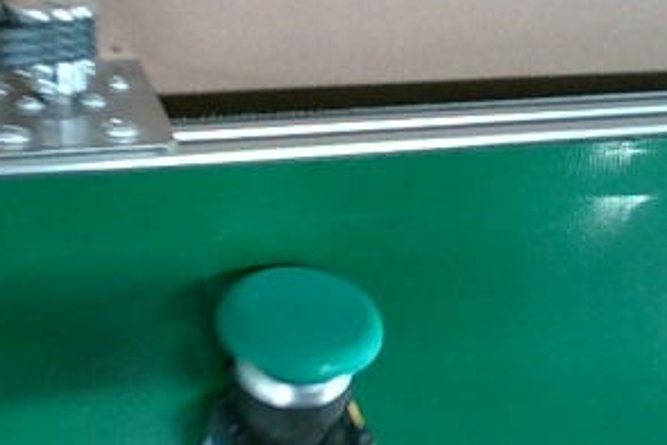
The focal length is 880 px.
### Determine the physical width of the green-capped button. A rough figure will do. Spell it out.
four centimetres

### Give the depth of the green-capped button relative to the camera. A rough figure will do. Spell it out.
twenty-one centimetres

